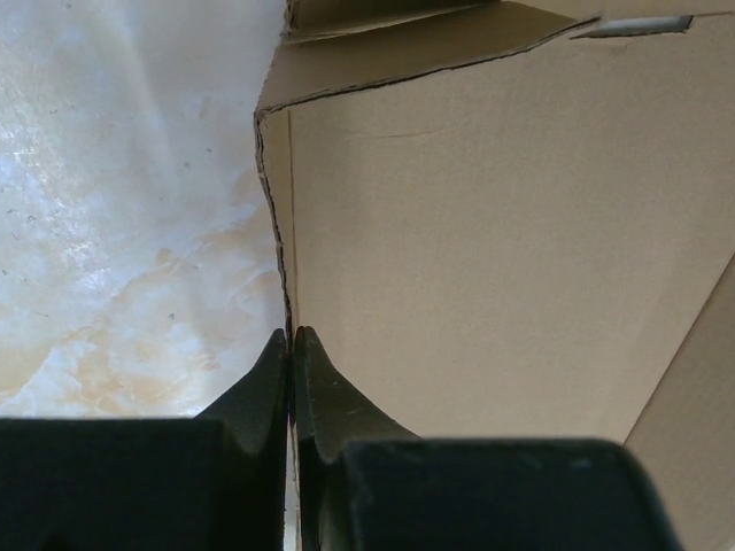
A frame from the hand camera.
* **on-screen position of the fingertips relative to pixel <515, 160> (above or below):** Below.
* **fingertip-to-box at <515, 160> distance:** 9.6cm.
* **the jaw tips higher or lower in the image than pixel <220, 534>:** Higher.
